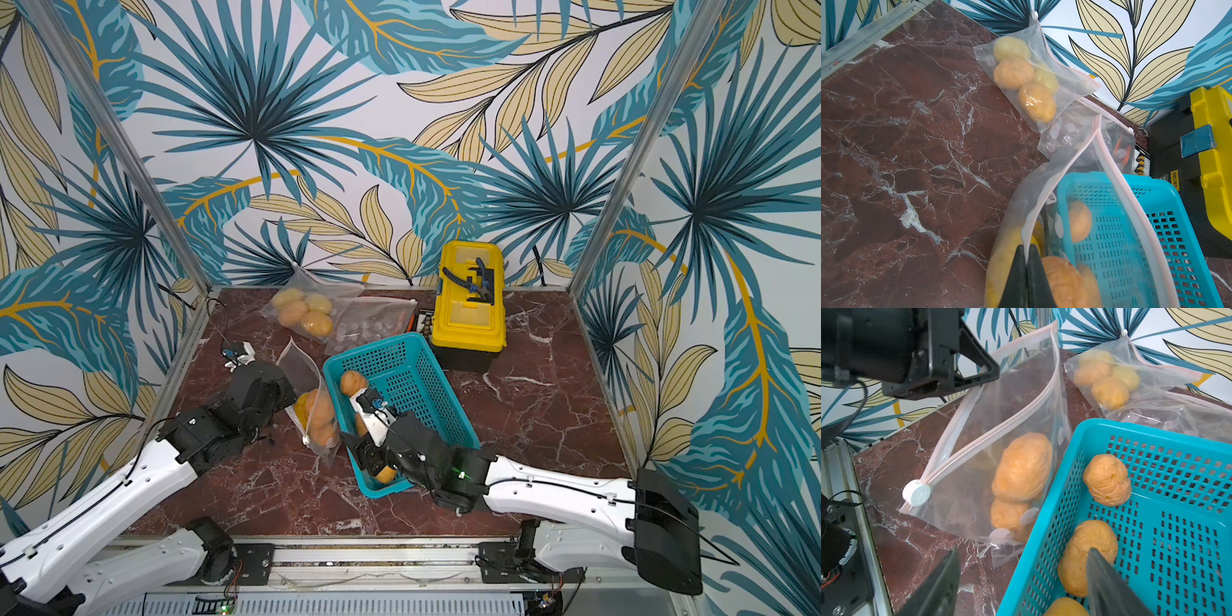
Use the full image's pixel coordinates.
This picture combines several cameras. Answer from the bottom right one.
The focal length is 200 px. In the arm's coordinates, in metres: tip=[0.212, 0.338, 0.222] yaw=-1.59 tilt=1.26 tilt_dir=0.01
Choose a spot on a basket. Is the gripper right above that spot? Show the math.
Basket: at (1139, 432)
Going straight down, the gripper lands at: (1036, 612)
Offset right in the picture ≈ 0.158 m
Offset up in the picture ≈ 0.180 m
Picture right, in the arm's axes = (cos(yaw), sin(yaw)) = (cos(-1.59), sin(-1.59)) = (-0.019, -1.000)
Picture up, in the arm's axes = (-sin(yaw), cos(yaw)) = (1.000, -0.019)
Move = offset right × picture right + offset up × picture up = 0.158 × (-0.019, -1.000) + 0.180 × (1.000, -0.019) = (0.177, -0.161) m
New position = tip + move = (0.212, 0.338) + (0.177, -0.161) = (0.389, 0.177) m
Distance to move = √(0.177² + (-0.161)²) = 0.239 m
Lined up (within 0.02 m)? 0.239 ≥ 0.02, so no
